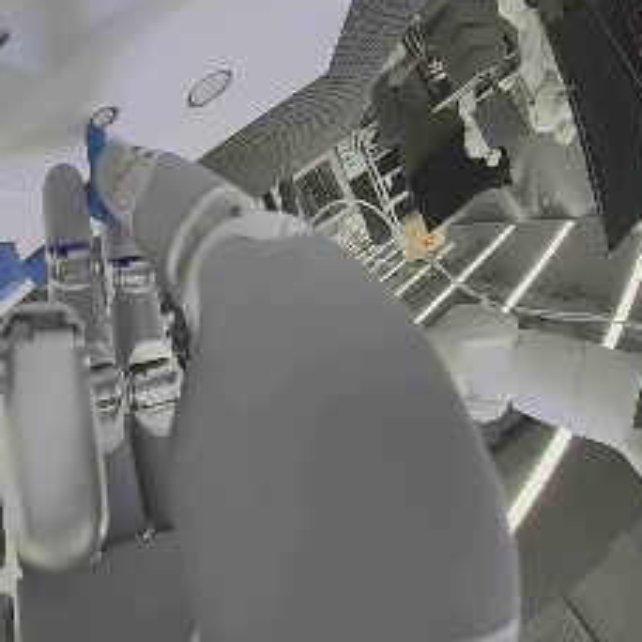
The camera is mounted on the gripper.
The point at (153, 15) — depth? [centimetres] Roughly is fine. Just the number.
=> 9
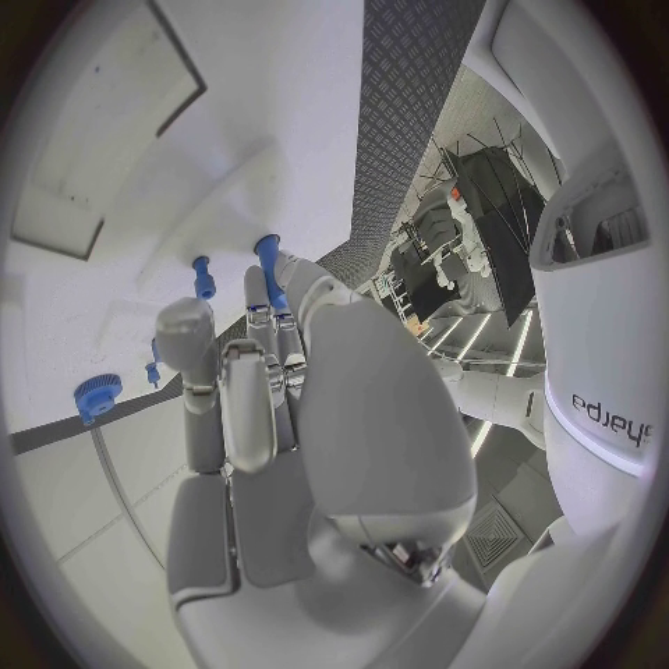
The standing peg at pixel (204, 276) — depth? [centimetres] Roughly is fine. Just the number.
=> 10
